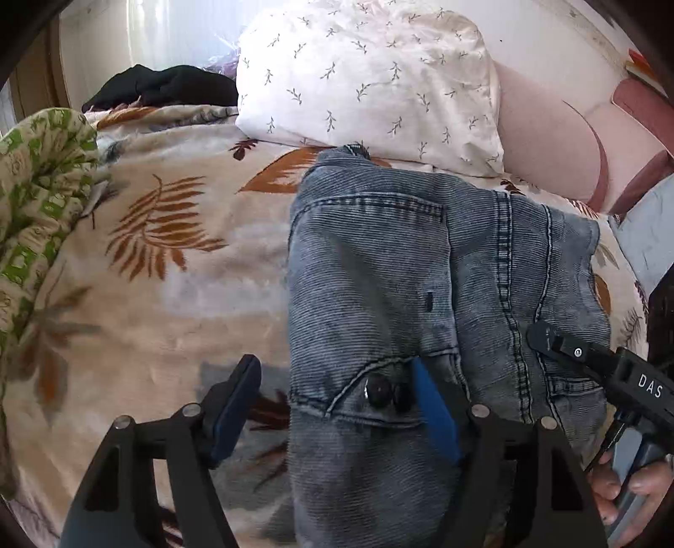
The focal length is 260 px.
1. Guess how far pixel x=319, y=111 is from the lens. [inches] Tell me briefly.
The distance between the lens and pixel x=319, y=111 is 9.5 inches.
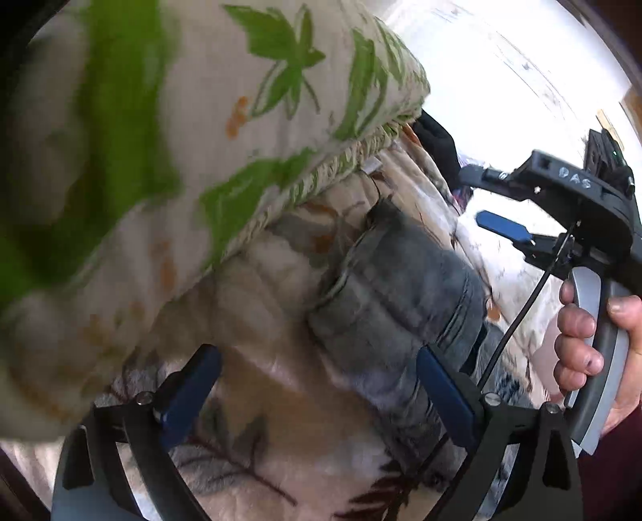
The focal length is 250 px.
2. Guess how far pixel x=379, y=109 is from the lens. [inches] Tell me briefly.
The distance between the lens and pixel x=379, y=109 is 3.4 inches.
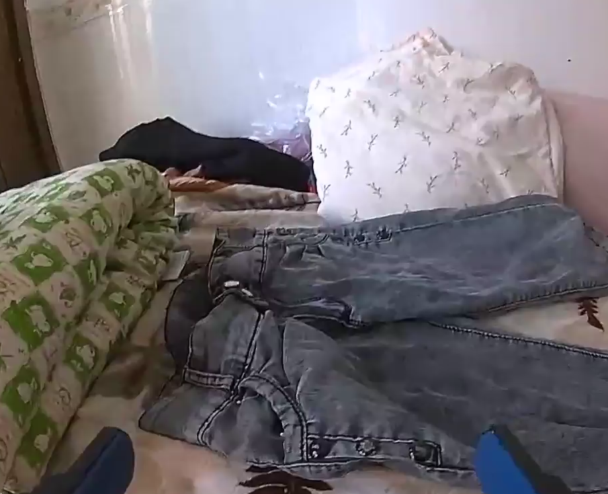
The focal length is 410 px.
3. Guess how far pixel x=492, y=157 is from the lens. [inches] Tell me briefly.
The distance between the lens and pixel x=492, y=157 is 20.2 inches.
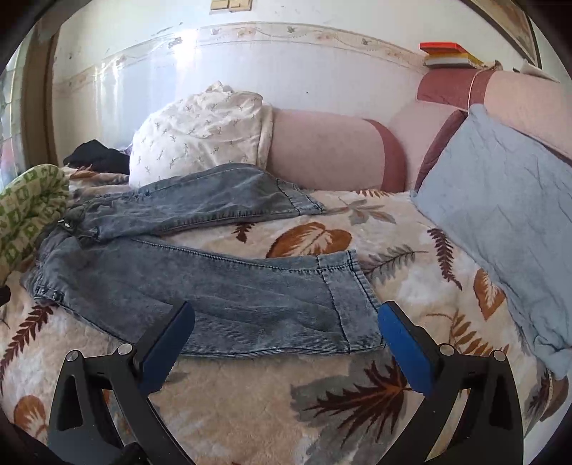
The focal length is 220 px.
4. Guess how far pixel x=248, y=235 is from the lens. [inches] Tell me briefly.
The distance between the lens and pixel x=248, y=235 is 14.4 inches.
